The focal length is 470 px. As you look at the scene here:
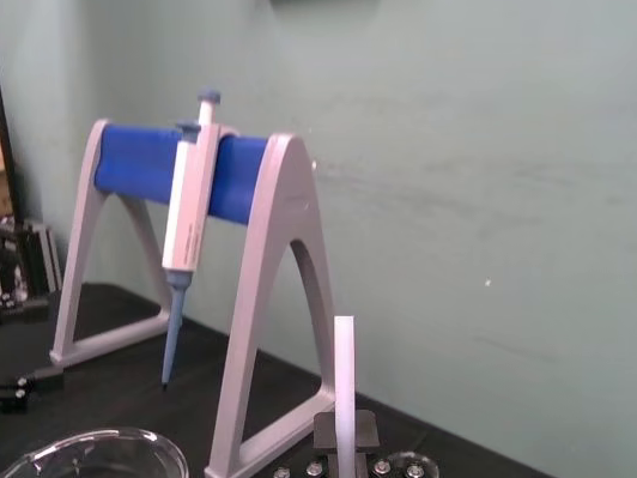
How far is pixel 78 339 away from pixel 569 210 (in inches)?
25.38

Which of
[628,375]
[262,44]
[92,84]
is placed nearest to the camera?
[628,375]

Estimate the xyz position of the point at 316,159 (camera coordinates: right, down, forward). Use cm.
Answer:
(-0.3, -13.3, 80.3)

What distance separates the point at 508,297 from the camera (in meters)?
0.646

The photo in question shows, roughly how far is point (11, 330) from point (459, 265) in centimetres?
62.3

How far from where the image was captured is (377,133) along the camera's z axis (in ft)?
2.364

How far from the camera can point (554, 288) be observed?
1.986 ft

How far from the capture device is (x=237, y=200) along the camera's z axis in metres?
0.379

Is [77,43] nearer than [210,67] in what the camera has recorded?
No

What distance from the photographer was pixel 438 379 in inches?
29.24

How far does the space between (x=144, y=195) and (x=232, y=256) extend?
0.531m

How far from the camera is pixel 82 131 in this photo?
4.199 feet

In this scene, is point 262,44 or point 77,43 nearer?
point 262,44

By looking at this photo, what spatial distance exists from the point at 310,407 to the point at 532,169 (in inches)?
15.76

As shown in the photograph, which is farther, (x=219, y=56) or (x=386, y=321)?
(x=219, y=56)

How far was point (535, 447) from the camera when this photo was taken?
666 millimetres

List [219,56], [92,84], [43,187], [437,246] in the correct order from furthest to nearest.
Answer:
1. [43,187]
2. [92,84]
3. [219,56]
4. [437,246]

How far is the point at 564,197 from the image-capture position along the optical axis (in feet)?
1.896

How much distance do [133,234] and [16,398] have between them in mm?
1006

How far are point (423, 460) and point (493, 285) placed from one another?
0.374 meters

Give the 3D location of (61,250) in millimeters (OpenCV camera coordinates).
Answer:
(-849, 40, 1545)

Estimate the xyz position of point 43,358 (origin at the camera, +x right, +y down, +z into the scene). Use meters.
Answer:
(-0.326, 0.142, 0.549)

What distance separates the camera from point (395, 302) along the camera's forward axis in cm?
76.4
